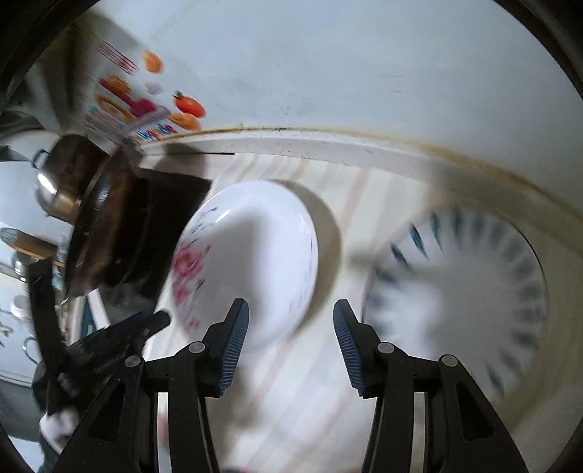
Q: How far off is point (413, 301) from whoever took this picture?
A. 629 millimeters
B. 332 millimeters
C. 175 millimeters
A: C
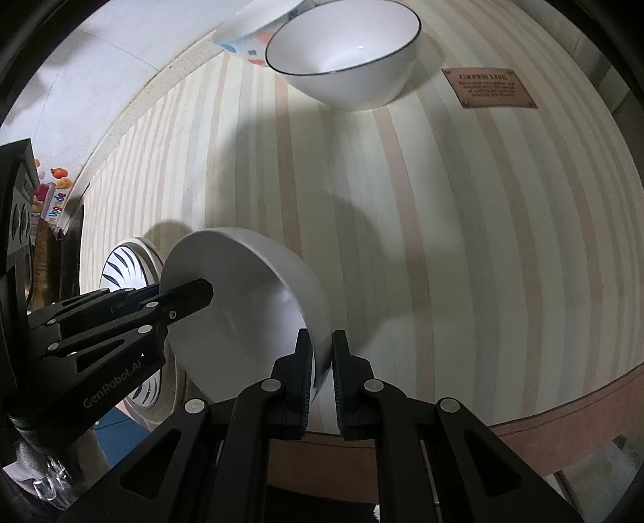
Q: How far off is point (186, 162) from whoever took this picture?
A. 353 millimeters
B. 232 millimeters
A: B
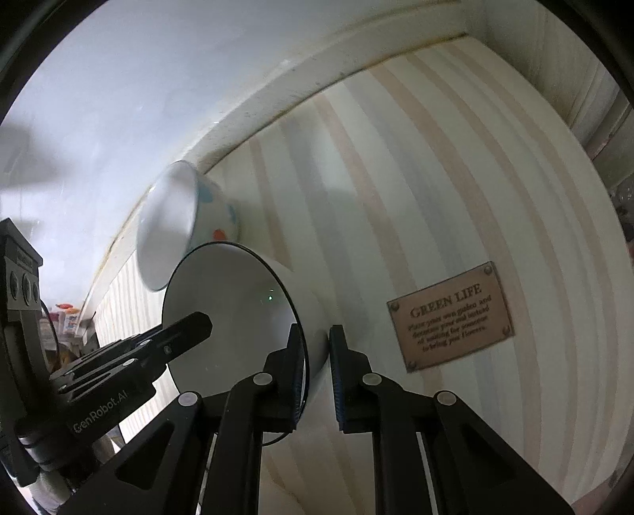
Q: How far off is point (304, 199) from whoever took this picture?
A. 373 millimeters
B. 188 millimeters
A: B
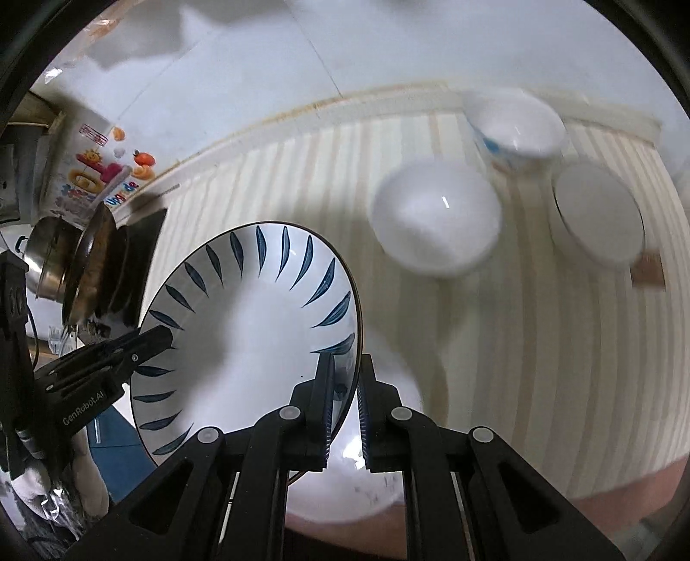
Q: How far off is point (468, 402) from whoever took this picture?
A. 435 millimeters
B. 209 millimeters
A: B
